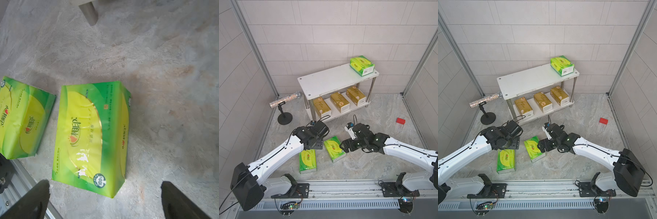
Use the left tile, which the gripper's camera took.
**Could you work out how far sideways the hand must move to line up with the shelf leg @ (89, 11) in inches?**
left: 1.3

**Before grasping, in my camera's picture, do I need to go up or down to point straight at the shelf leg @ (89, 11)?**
up

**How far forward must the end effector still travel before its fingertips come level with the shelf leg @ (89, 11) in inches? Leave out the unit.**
9.3

